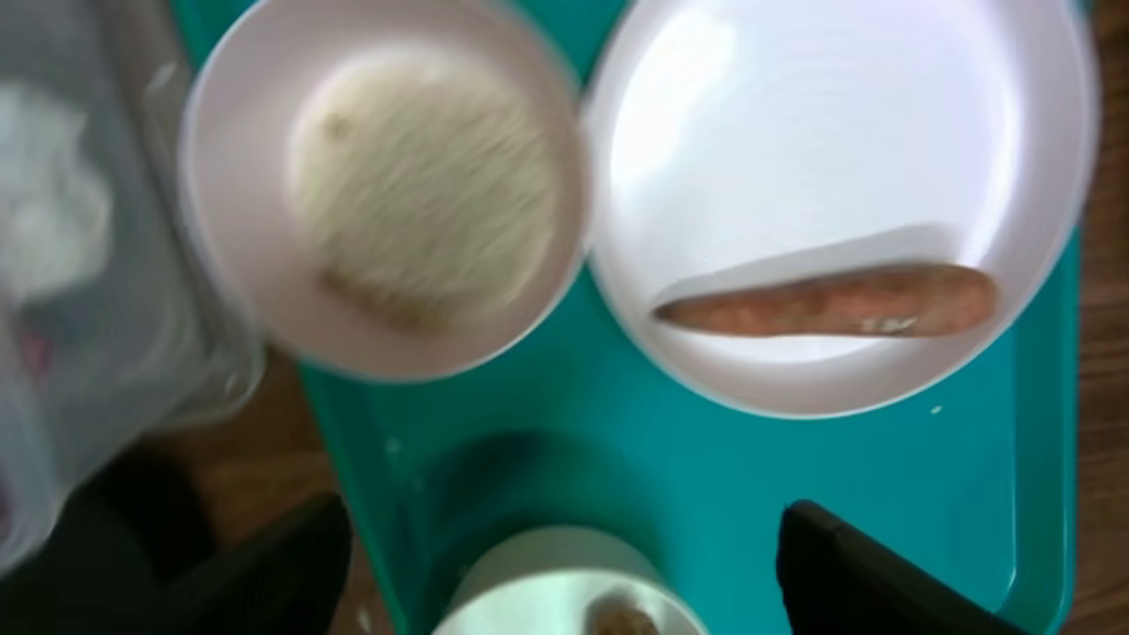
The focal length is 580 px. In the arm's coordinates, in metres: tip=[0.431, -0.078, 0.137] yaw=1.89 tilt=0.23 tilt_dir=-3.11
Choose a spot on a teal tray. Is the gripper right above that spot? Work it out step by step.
Teal tray: at (561, 438)
Where the gripper would land: (540, 322)
Offset right in the image ≈ 0.008 m
Offset up in the image ≈ -0.051 m
Image right, in the arm's axes = (cos(yaw), sin(yaw)) = (cos(1.89), sin(1.89)) = (-0.314, 0.949)
Image up, in the arm's axes = (-sin(yaw), cos(yaw)) = (-0.949, -0.314)
Move = offset right * image right + offset up * image up = 0.008 * (-0.314, 0.949) + (-0.051) * (-0.949, -0.314) = (0.046, 0.024) m
Goal = tip + move = (0.431, -0.078) + (0.046, 0.024) = (0.477, -0.054) m
Distance to move = sqrt(0.046^2 + 0.024^2) = 0.052 m
Lined up (within 0.02 m)? 0.052 >= 0.02, so no
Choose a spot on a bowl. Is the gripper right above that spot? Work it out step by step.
Bowl: at (295, 41)
Where the gripper would land: (540, 322)
Offset right in the image ≈ -0.075 m
Offset up in the image ≈ 0.095 m
Image right, in the arm's axes = (cos(yaw), sin(yaw)) = (cos(1.89), sin(1.89)) = (-0.314, 0.949)
Image up, in the arm's axes = (-sin(yaw), cos(yaw)) = (-0.949, -0.314)
Move = offset right * image right + offset up * image up = -0.075 * (-0.314, 0.949) + 0.095 * (-0.949, -0.314) = (-0.067, -0.101) m
Goal = tip + move = (0.431, -0.078) + (-0.067, -0.101) = (0.364, -0.179) m
Distance to move = sqrt((-0.067)^2 + (-0.101)^2) = 0.121 m
Lined up (within 0.02 m)? 0.121 >= 0.02, so no
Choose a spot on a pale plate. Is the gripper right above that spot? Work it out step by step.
Pale plate: at (833, 134)
Where the gripper would land: (540, 322)
Offset right in the image ≈ 0.111 m
Offset up in the image ≈ 0.075 m
Image right, in the arm's axes = (cos(yaw), sin(yaw)) = (cos(1.89), sin(1.89)) = (-0.314, 0.949)
Image up, in the arm's axes = (-sin(yaw), cos(yaw)) = (-0.949, -0.314)
Move = offset right * image right + offset up * image up = 0.111 * (-0.314, 0.949) + 0.075 * (-0.949, -0.314) = (-0.106, 0.082) m
Goal = tip + move = (0.431, -0.078) + (-0.106, 0.082) = (0.325, 0.004) m
Distance to move = sqrt((-0.106)^2 + 0.082^2) = 0.134 m
Lined up (within 0.02 m)? 0.134 >= 0.02, so no
